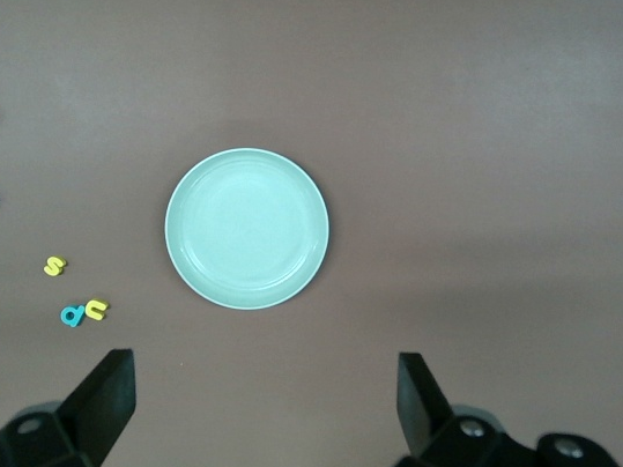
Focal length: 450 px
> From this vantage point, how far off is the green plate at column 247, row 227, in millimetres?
564 millimetres
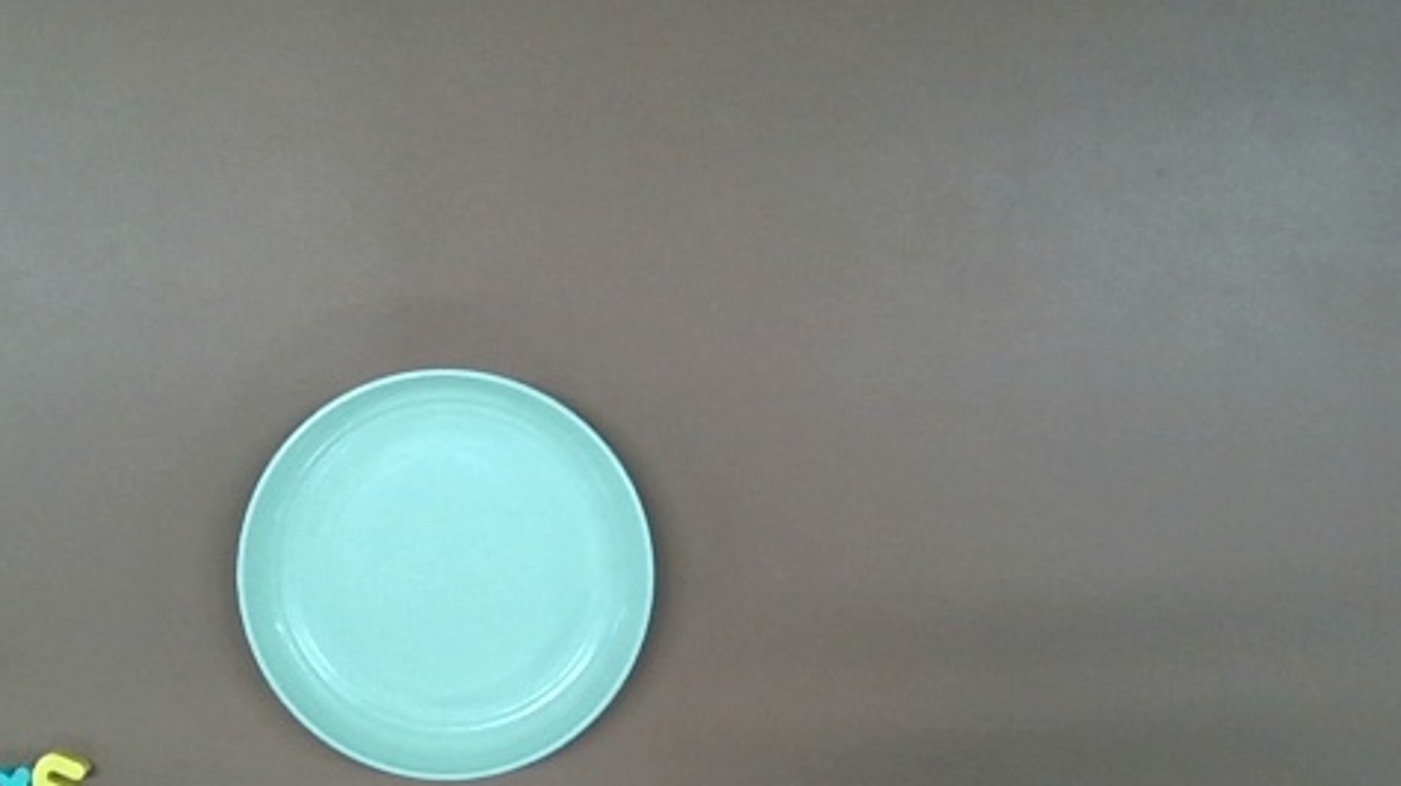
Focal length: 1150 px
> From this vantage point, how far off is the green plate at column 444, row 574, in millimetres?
567 millimetres
